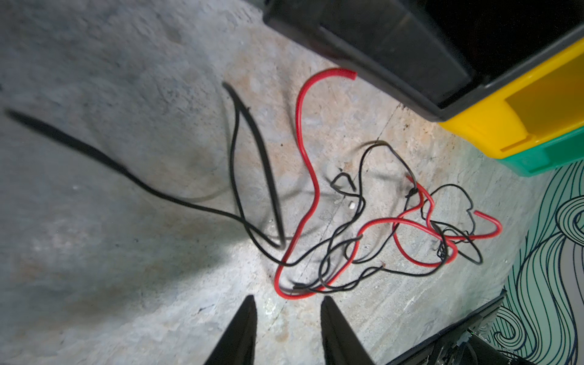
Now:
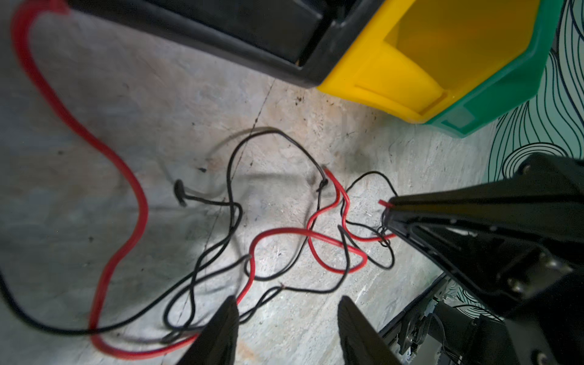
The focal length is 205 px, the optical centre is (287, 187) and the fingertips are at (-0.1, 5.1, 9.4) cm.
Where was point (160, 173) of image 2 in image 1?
[320, 167]
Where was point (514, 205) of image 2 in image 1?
out of view
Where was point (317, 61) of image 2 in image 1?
[454, 107]
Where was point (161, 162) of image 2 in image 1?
[322, 160]
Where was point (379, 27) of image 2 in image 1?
[506, 91]
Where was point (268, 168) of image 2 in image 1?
[376, 176]
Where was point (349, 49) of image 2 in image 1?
[479, 102]
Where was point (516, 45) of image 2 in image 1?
out of view
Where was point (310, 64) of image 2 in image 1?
[448, 108]
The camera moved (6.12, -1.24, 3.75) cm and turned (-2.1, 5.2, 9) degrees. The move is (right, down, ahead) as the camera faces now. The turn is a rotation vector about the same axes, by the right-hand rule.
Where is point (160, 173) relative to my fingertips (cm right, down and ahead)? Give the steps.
In image 1: (320, 167)
Lens distortion: small
With the camera's turn undone = (320, 167) rotated by (2.1, -5.2, -9) degrees = (297, 156)
Parallax in x = 297 - 160 = 137 px
Pixels from centre = 297 - 287 = 10 px
Depth = (focal length × move right - pixels from centre × move ahead) / parallax = (205 × 6.12 - 10 × 3.75) / 137 = (1254.6 - 37.5) / 137 = 1217.1 / 137 = 8.9 cm
Right of the camera = (x - centre x) × depth / focal length = (160 - 287) × 8.9 / 205 = -5.5 cm
Down from the camera = (y - centre y) × depth / focal length = (173 - 187) × 8.9 / 205 = -0.6 cm
Offset = (right, down, depth) - fingertips = (-5.5, -0.6, 8.9) - (-0.1, 5.1, 9.4) = (-5.4, -5.7, -0.5) cm
Between the fingers? no
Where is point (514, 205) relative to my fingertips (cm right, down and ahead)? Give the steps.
In image 1: out of view, so can't triangulate
Depth ≈ 10.0 cm
Right of the camera = (x - centre x) × depth / focal length = (514 - 287) × 10.0 / 205 = 11.1 cm
Down from the camera = (y - centre y) × depth / focal length = (205 - 187) × 10.0 / 205 = 0.9 cm
Offset = (right, down, depth) - fingertips = (11.1, 0.9, 10.0) - (-0.1, 5.1, 9.4) = (11.2, -4.2, 0.6) cm
Between the fingers? no
